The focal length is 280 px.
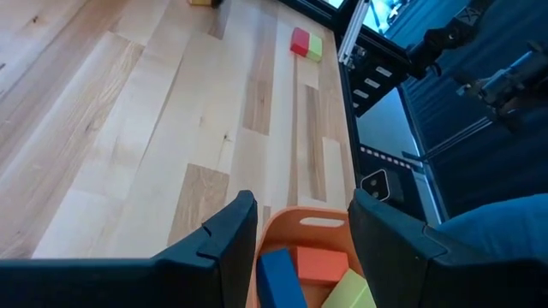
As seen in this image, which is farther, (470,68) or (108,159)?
(470,68)

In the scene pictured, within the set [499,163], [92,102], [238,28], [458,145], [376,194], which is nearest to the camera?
[92,102]

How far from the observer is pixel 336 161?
1.328 ft

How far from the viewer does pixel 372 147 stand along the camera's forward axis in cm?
194.7

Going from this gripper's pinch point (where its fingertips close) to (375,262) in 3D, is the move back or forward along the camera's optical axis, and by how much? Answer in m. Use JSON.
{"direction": "back", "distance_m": 0.026}

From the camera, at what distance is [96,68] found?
0.297 metres

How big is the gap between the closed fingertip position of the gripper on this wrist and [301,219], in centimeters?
14.1

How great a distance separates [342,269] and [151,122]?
0.249 meters

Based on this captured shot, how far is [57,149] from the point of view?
24.0cm

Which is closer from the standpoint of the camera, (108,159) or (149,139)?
(108,159)

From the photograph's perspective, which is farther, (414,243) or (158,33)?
(158,33)

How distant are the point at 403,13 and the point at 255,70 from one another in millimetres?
3282

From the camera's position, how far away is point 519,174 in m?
1.549

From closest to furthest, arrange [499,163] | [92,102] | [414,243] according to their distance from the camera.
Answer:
[414,243] < [92,102] < [499,163]

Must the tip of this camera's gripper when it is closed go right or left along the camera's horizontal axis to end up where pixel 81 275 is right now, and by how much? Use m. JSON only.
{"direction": "left", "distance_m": 0.035}

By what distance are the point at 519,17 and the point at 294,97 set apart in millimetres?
2129

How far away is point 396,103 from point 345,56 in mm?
2137

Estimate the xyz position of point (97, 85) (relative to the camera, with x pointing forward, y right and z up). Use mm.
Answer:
(288, -188, 75)

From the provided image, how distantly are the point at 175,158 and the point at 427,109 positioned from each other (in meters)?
2.424

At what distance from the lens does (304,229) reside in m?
0.261

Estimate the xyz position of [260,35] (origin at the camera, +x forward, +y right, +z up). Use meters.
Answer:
(0.479, -0.028, 0.211)

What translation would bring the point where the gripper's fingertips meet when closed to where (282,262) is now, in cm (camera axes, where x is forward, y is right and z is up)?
(14.0, -0.5, -7.6)

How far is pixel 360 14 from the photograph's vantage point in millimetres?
573

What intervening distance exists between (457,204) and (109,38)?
2.116m

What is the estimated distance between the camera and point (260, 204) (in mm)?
309

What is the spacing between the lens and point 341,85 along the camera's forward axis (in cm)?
52.2

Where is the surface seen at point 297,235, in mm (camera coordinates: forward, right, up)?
(267, 20, -76)
